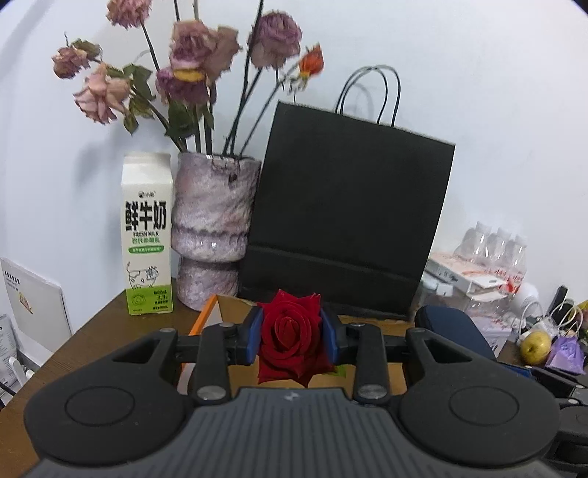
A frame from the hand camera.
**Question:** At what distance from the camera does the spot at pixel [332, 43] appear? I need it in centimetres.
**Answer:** Roughly 37.5 centimetres.

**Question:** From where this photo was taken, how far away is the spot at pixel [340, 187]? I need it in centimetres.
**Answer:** Roughly 34.7 centimetres.

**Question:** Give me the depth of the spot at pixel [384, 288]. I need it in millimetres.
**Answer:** Roughly 376 millimetres.

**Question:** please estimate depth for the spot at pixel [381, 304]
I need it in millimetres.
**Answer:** Roughly 384 millimetres.

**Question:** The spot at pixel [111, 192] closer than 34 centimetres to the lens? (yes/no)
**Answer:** No.

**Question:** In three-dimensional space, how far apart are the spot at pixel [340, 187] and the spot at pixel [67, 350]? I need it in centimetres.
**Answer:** Roughly 42.1 centimetres.

